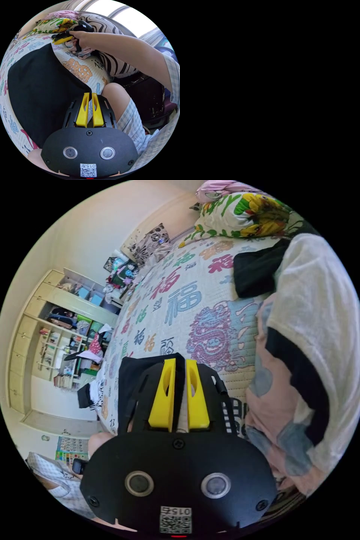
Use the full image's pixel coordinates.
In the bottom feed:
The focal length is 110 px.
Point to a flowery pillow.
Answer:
(244, 215)

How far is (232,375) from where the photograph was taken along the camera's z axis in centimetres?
13.3

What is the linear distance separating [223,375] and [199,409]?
8.8cm

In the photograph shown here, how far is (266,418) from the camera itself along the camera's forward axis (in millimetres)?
68

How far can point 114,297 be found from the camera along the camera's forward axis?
1223 millimetres

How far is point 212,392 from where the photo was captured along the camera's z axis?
7.8 cm

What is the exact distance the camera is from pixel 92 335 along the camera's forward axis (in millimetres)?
1479

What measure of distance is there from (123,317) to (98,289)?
5.768 ft

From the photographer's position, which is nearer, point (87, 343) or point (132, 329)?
point (132, 329)

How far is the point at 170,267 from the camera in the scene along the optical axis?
1.270 ft

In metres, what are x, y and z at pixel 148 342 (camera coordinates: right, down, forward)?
(-0.090, -0.056, 0.286)

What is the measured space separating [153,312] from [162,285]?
14.8 cm

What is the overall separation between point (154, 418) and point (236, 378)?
0.377ft

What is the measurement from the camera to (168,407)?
0.223 feet

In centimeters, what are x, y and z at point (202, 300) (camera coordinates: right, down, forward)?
(4.7, -13.1, 19.8)

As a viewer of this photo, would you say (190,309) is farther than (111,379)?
No

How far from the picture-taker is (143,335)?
0.320 meters
